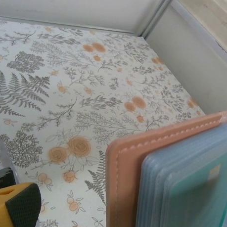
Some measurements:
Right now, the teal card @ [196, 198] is 2.9 cm from the gripper tips.
